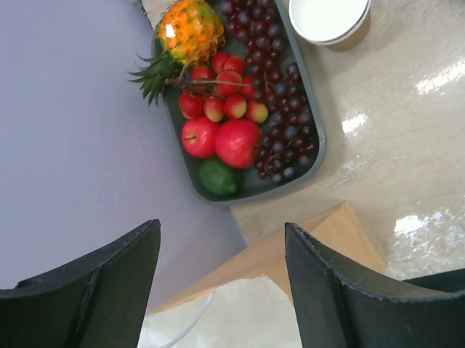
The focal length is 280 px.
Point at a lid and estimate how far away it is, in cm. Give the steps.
Pixel: (320, 21)
Endpoints: (290, 21), (358, 21)
Span in pixels = 358 - 290 = 68 px
True span ≈ 7.6 cm
Depth = focal length · true span / span in pixels = 280 · 7.6 / 68 = 31.3 cm
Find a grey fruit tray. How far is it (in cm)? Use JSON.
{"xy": [256, 186], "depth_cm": 49.2}
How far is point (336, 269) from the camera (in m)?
0.08
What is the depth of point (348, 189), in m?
0.42
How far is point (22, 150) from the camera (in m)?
0.34
